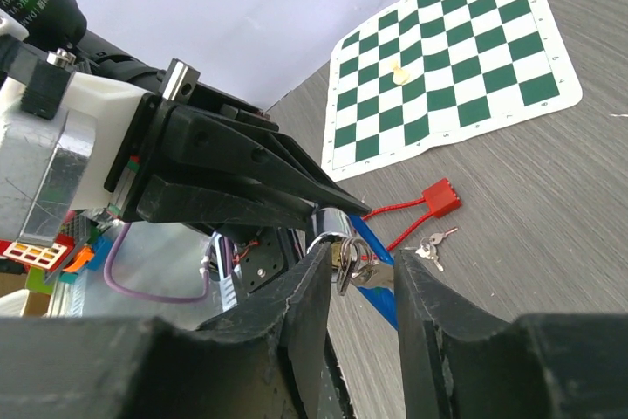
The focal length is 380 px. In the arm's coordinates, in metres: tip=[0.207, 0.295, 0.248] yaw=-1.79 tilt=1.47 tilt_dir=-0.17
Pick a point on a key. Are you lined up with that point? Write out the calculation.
Key: at (434, 239)
Going straight down, the gripper lands at: (495, 361)
Error right in the picture ≈ -0.039 m
Error up in the picture ≈ 0.124 m
Picture right, in the arm's axes = (cos(yaw), sin(yaw)) = (cos(-1.79), sin(-1.79)) = (-0.217, -0.976)
Picture up, in the arm's axes = (-sin(yaw), cos(yaw)) = (0.976, -0.217)
Move = error right × picture right + error up × picture up = -0.039 × (-0.217, -0.976) + 0.124 × (0.976, -0.217) = (0.129, 0.011) m
Goal = tip + move = (0.207, 0.295) + (0.129, 0.011) = (0.336, 0.306) m
Distance to move = √(0.129² + 0.011²) = 0.129 m
Lined up (within 0.02 m)? 0.129 ≥ 0.02, so no
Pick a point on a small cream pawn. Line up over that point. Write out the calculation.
Small cream pawn: at (401, 76)
Going straight down, the gripper lands at: (495, 361)
Error right in the picture ≈ -0.057 m
Error up in the picture ≈ 0.389 m
Picture right, in the arm's axes = (cos(yaw), sin(yaw)) = (cos(-1.79), sin(-1.79)) = (-0.217, -0.976)
Picture up, in the arm's axes = (-sin(yaw), cos(yaw)) = (0.976, -0.217)
Move = error right × picture right + error up × picture up = -0.057 × (-0.217, -0.976) + 0.389 × (0.976, -0.217) = (0.392, -0.029) m
Goal = tip + move = (0.207, 0.295) + (0.392, -0.029) = (0.599, 0.266) m
Distance to move = √(0.392² + (-0.029)²) = 0.393 m
Lined up already (within 0.02 m)? 0.393 ≥ 0.02, so no
